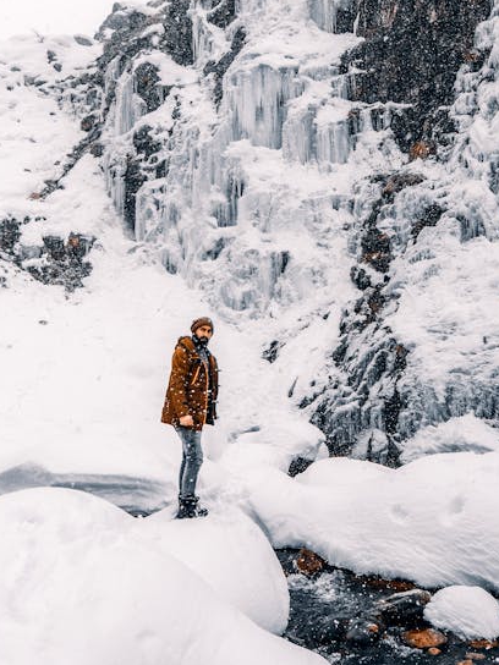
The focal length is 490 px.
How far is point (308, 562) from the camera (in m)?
4.738
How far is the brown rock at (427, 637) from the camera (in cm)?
334.2
